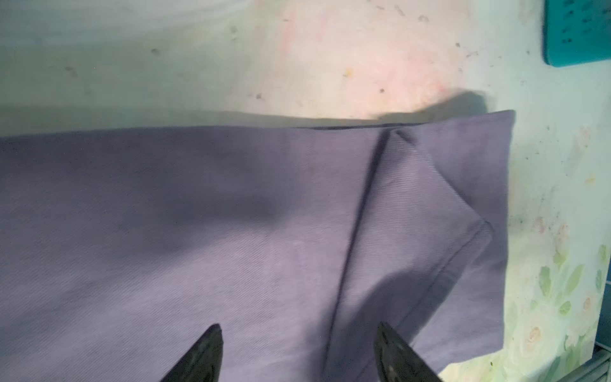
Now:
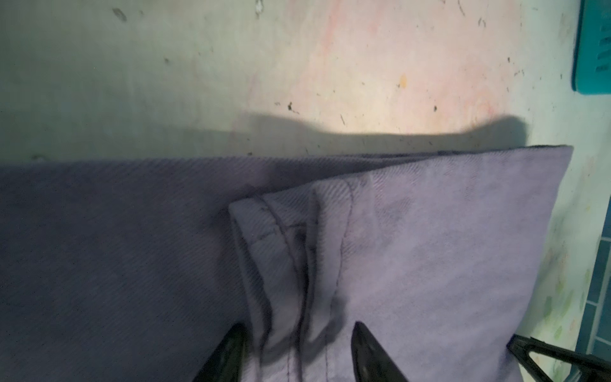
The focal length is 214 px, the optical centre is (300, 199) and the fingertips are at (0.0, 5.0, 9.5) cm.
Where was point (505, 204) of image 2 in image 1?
[450, 165]
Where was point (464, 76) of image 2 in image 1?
[409, 63]
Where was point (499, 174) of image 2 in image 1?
[436, 140]
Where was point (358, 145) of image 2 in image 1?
[313, 121]
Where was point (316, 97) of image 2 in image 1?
[277, 89]
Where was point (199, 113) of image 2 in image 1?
[198, 104]
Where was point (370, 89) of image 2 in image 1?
[320, 80]
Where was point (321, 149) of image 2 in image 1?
[282, 124]
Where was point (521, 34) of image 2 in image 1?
[470, 22]
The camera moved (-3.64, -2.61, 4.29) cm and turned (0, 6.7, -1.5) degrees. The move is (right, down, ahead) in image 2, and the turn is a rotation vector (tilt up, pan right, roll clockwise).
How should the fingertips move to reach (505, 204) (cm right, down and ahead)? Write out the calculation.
In image 1: (450, 165)
Lens distortion: small
Corrected for the turn = (450, 165) rotated by (0, -6.7, 1.5) degrees = (416, 171)
Disparity in x = 416 − 505 = -89 px
Pixels from centre = 416 − 300 = 116 px
Depth = (focal length × move right − pixels from centre × move ahead) / disparity = (214 × (-3.64) − 116 × 4.29) / (-89) = (-778.96 − 497.64) / (-89) = -1276.6 / (-89) = 14.3 cm
Right of the camera = (x − centre x) × depth / focal length = (505 − 300) × 14.3 / 214 = 13.7 cm
Down from the camera = (y − centre y) × depth / focal length = (204 − 199) × 14.3 / 214 = 0.3 cm
Offset = (right, down, depth) − fingertips = (13.7, 0.3, 14.3) − (0.0, 5.0, 9.5) = (13.7, -4.7, 4.8) cm
Between the fingers? no
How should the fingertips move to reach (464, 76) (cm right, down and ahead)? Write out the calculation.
In image 1: (409, 63)
Lens distortion: small
Corrected for the turn = (409, 63) rotated by (0, -6.7, 1.5) degrees = (382, 72)
Disparity in x = 382 − 464 = -82 px
Pixels from centre = 382 − 300 = 82 px
Depth = (focal length × move right − pixels from centre × move ahead) / disparity = (214 × (-3.64) − 82 × 4.29) / (-82) = (-778.96 − 351.78) / (-82) = -1130.74 / (-82) = 13.8 cm
Right of the camera ≈ 10.6 cm
Down from the camera ≈ -7.5 cm
Offset = (right, down, depth) − fingertips = (10.6, -7.5, 13.8) − (0.0, 5.0, 9.5) = (10.6, -12.5, 4.3) cm
Between the fingers? no
